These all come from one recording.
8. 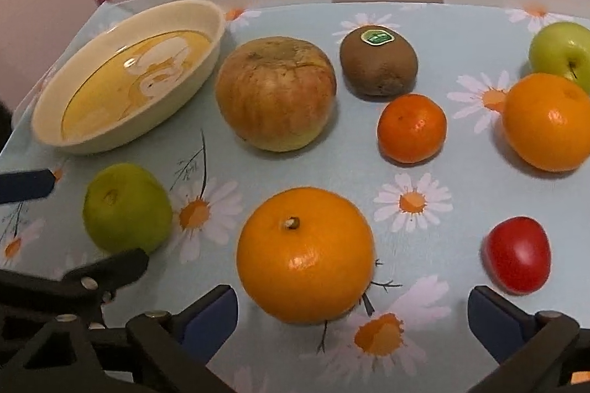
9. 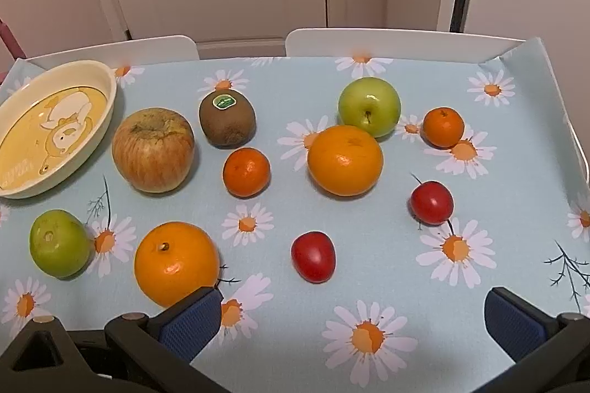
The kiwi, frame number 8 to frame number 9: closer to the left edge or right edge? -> left edge
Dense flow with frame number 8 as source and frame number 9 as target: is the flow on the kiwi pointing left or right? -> left
